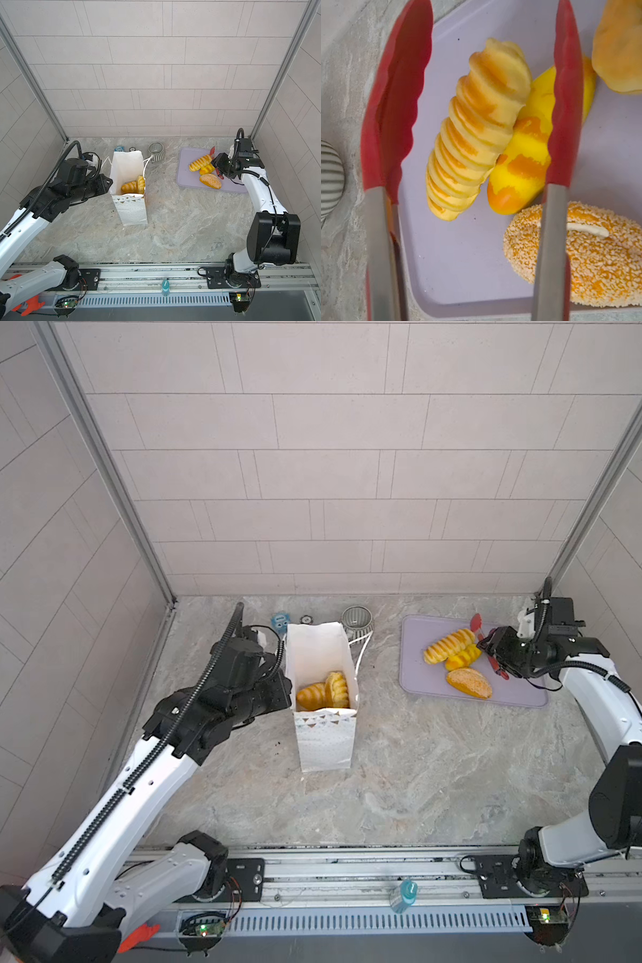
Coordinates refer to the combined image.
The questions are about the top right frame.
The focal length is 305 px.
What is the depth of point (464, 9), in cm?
29.2
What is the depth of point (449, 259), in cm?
30.9
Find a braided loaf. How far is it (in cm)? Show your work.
Pixel: (477, 127)
Endpoints: (440, 219), (512, 42)
Size in pixels = √((512 − 440)² + (219 − 42)²) = 191 px
Physical size ≈ 14.3 cm
Distance from the camera = focal length × physical size ÷ size in pixels = 305 × 14.3 ÷ 191 = 22.8 cm
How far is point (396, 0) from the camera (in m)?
0.355
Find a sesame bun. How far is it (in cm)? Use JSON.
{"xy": [604, 260], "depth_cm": 18.5}
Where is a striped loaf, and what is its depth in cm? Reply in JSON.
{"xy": [523, 160], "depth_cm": 22.8}
